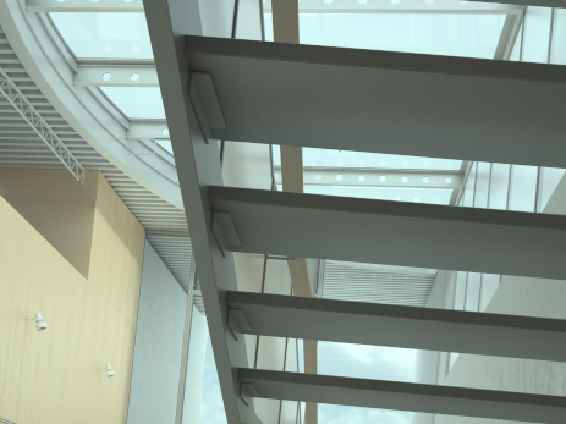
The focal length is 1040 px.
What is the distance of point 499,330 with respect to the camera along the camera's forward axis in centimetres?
320

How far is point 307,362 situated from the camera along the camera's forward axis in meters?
6.38

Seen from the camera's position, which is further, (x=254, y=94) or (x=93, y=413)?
(x=93, y=413)

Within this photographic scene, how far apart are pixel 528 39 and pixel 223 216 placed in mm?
7042

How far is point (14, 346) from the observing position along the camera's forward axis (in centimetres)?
1081

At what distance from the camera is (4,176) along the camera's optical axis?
14.0 meters

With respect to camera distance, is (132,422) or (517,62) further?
(132,422)

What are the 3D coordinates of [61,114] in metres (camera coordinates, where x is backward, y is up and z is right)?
(-11.92, 0.97, -2.36)

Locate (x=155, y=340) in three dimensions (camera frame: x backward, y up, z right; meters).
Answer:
(-16.29, -1.96, -1.98)

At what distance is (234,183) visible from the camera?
3.43 metres

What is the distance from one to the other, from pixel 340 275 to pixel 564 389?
1095 centimetres

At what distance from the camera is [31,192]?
45.8ft

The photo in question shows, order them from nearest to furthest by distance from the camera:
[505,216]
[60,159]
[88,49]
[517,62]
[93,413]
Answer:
1. [517,62]
2. [505,216]
3. [88,49]
4. [60,159]
5. [93,413]

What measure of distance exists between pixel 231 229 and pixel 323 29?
27.1 feet

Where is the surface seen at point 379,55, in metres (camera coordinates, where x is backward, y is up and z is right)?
(-2.36, 0.31, 0.21)

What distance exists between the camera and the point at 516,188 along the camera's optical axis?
29.5 feet

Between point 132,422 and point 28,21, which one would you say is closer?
point 28,21

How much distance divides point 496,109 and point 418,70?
0.24m

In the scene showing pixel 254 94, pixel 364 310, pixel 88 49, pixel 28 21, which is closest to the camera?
pixel 254 94

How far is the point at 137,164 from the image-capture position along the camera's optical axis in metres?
13.9

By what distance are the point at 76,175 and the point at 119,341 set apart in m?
2.63

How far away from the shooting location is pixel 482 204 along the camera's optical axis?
11.9 metres

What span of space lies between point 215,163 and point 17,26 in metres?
7.56
